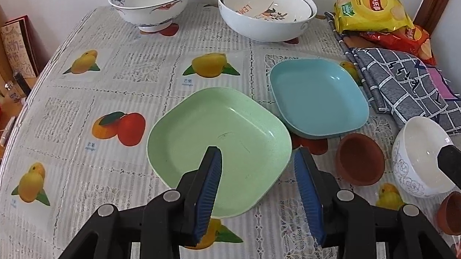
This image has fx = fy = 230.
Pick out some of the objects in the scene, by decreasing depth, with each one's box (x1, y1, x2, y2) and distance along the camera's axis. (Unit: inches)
red chip bag: [359, 25, 436, 66]; 16.9 in
blue plate: [269, 59, 369, 139]; 13.4 in
large white bowl: [392, 116, 454, 197]; 11.0 in
green plate: [147, 88, 292, 219]; 10.5 in
small brown bowl: [335, 133, 385, 186]; 10.3 in

